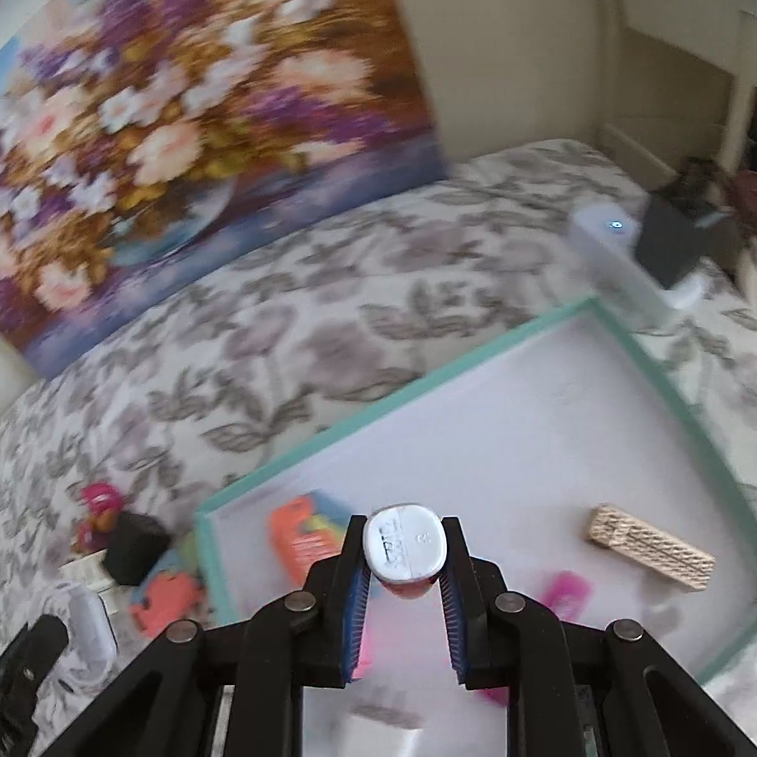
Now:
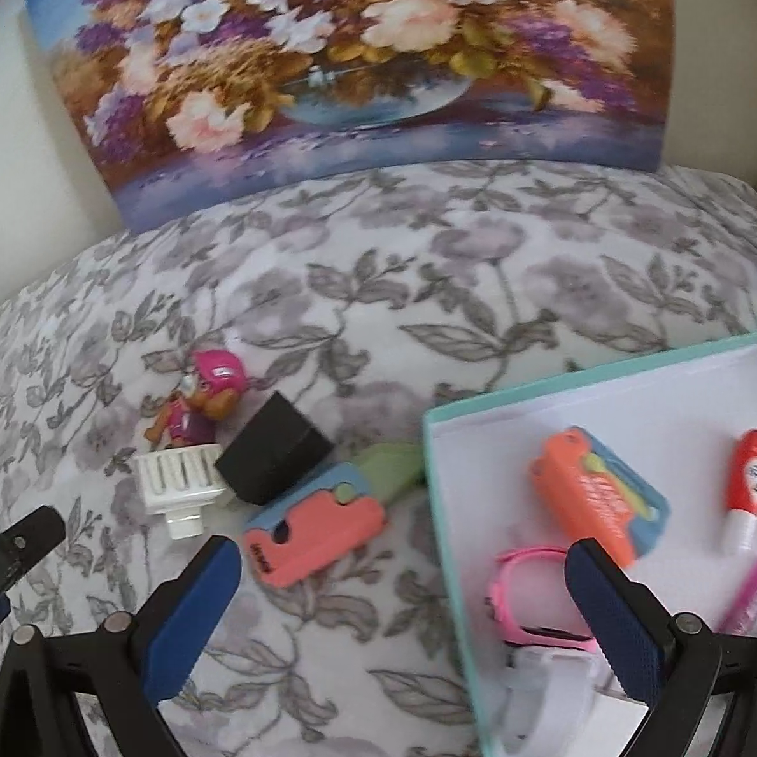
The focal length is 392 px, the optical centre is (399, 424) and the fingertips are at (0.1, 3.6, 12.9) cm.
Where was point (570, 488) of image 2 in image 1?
[286, 552]
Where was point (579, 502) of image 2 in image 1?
[292, 562]
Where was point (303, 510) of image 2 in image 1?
[154, 587]
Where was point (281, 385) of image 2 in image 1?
[139, 498]
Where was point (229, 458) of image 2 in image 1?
[106, 560]
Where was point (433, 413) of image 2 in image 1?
[202, 508]
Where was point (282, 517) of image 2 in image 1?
[145, 592]
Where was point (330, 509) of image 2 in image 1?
[164, 584]
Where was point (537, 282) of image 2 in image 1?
[299, 359]
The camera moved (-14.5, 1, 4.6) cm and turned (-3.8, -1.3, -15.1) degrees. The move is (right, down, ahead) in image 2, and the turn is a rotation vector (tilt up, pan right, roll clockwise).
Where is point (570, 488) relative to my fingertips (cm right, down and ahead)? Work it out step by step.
In image 1: (286, 552)
Lens distortion: too large to triangulate
Depth by eye ≈ 15.7 cm
Right of the camera ≈ 7.4 cm
Down from the camera ≈ 2.8 cm
From the fingertips = (right, down, depth) − fingertips = (7.4, 2.8, 15.7) − (0.1, 3.6, 12.9) = (7.3, -0.8, 2.8) cm
Would closing now pinch that exact spot? no
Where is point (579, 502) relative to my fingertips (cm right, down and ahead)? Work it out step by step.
In image 1: (292, 562)
Lens distortion: too large to triangulate
Depth by eye ≈ 15.3 cm
Right of the camera ≈ 7.7 cm
Down from the camera ≈ 3.3 cm
From the fingertips = (right, down, depth) − fingertips = (7.7, 3.3, 15.3) − (0.1, 3.6, 12.9) = (7.6, -0.3, 2.4) cm
Would closing now pinch that exact spot? no
